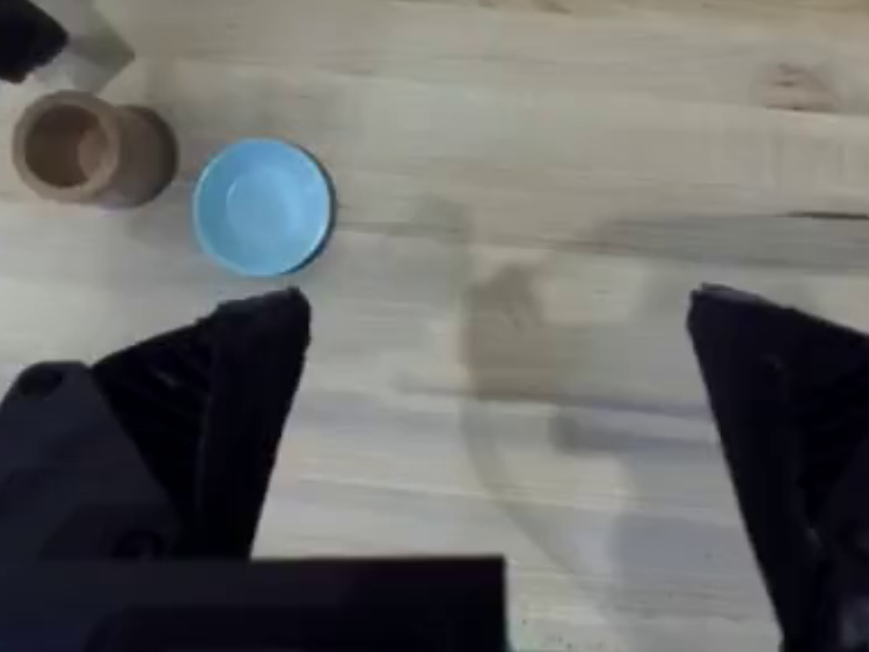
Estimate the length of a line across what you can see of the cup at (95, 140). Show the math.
Physical span ≈ 5.6 cm
Endpoints: (83, 204), (104, 99)
Span in pixels = √((104 - 83)² + (204 - 99)²) = 107 px
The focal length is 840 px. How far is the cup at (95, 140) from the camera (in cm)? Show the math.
Distance from the camera = focal length × physical span / span in pixels = 840 × 5.6 / 107 = 44.0 cm
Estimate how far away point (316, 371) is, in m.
0.482
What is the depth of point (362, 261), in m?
0.484
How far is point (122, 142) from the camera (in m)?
0.437
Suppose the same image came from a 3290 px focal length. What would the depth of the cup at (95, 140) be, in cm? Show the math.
Distance from the camera = focal length × physical span / span in pixels = 3290 × 5.6 / 107 = 172.2 cm
